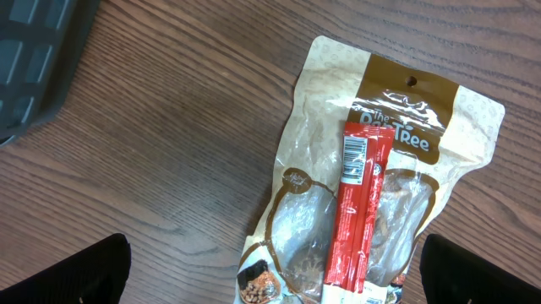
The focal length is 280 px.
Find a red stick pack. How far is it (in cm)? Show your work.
Pixel: (367, 138)
Edge pixels: (336, 212), (376, 218)
Span in pixels = √((376 − 336)² + (218 − 212)²) = 40 px
Actual span ≈ 2.8 cm
Distance = focal length × actual span / span in pixels = 280 × 2.8 / 40 = 19.6 cm
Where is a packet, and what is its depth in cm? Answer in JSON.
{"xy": [356, 88], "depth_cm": 19.7}
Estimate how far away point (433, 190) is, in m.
0.204
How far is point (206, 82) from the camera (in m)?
0.216
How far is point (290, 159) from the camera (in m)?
0.216
